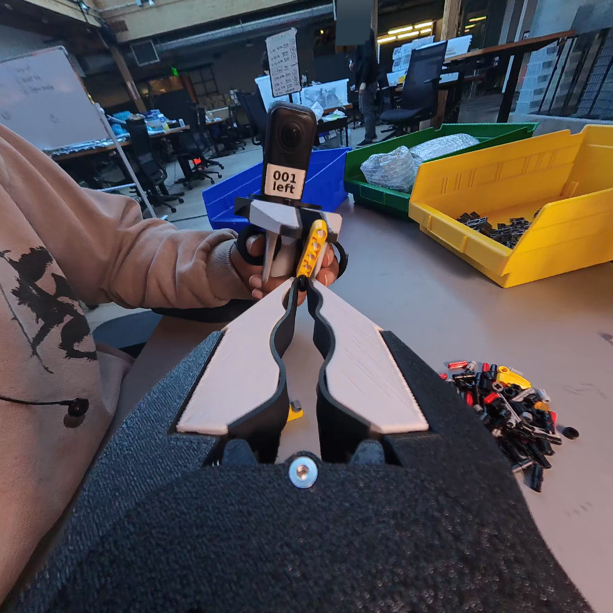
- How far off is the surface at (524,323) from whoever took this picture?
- 25.8 centimetres
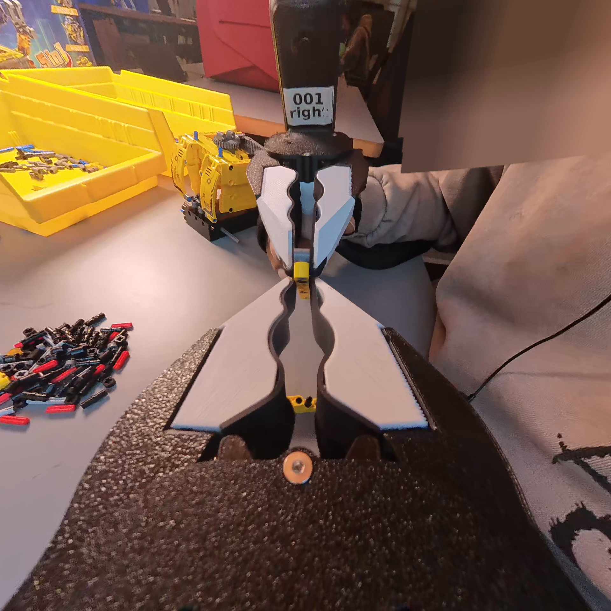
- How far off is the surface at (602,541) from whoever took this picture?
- 12.7 centimetres
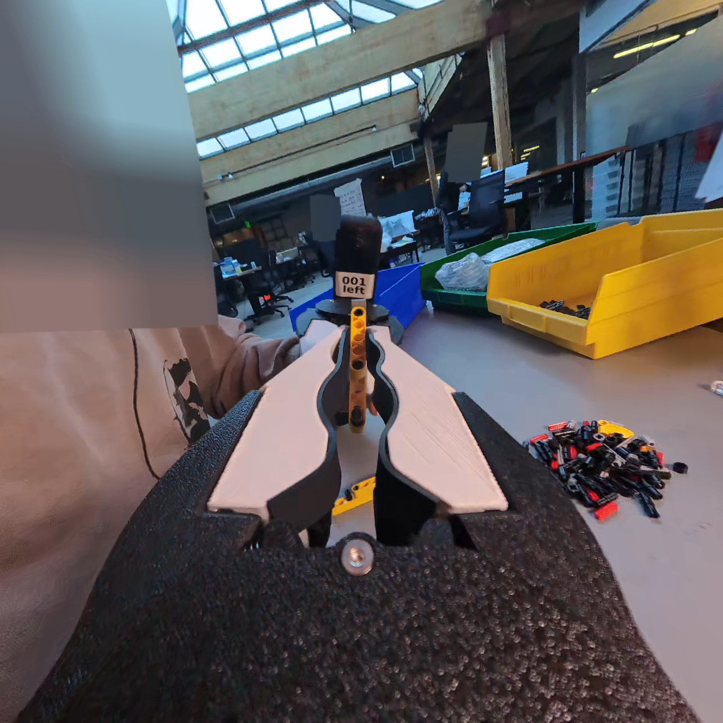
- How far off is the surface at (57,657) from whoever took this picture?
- 15.0 centimetres
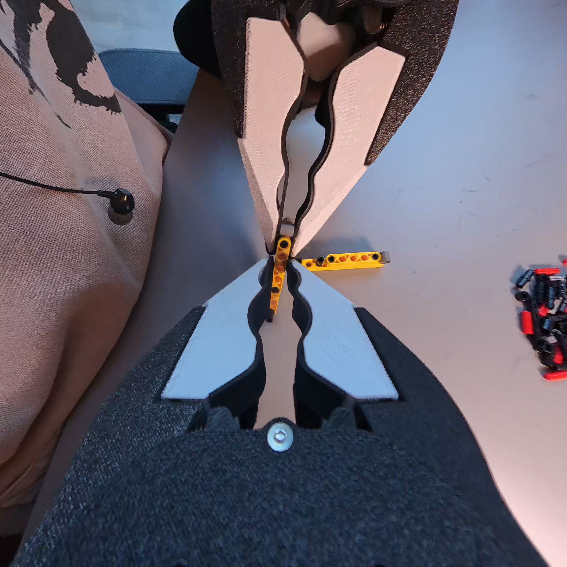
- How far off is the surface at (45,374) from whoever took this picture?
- 12.3 centimetres
